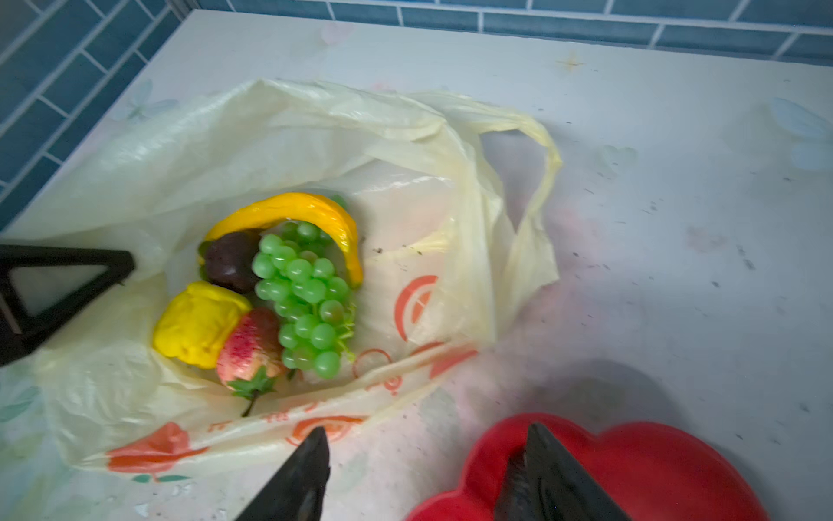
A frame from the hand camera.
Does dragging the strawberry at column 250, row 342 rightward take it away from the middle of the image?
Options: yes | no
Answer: no
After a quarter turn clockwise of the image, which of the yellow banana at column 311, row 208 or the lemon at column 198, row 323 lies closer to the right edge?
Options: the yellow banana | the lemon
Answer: the yellow banana
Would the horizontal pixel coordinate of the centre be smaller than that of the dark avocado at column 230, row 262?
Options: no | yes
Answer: no
